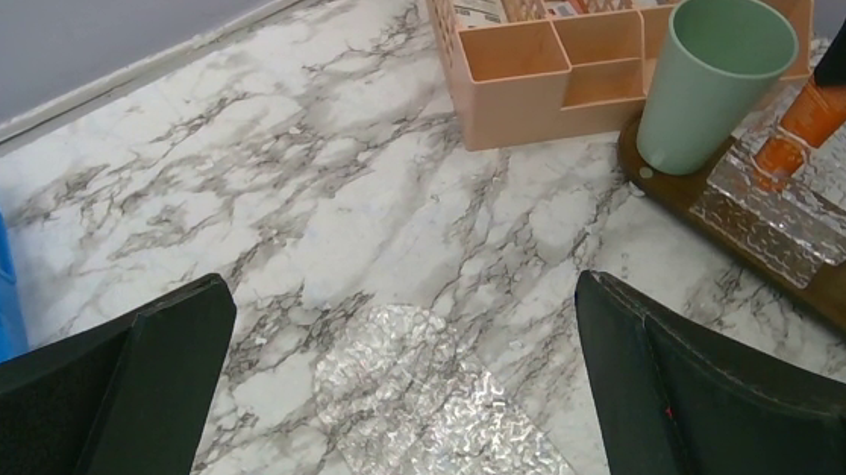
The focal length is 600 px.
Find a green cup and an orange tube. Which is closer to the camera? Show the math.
Green cup: at (726, 50), depth ≈ 45.8 cm
Orange tube: at (817, 111), depth ≈ 40.3 cm
Depths: 40.3 < 45.8
Closer to the camera: orange tube
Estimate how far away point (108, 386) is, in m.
0.091
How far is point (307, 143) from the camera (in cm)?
54.9
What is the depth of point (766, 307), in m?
0.463
